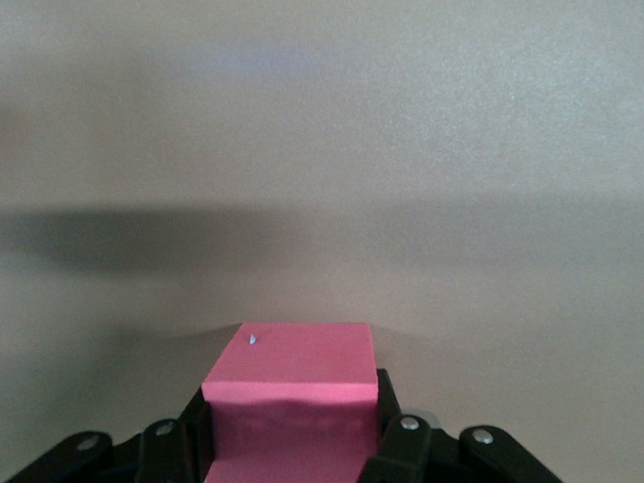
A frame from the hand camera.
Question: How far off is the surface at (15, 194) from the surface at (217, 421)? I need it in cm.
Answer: 14.1 cm.

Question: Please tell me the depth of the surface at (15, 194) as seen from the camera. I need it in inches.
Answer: 6.9 in.

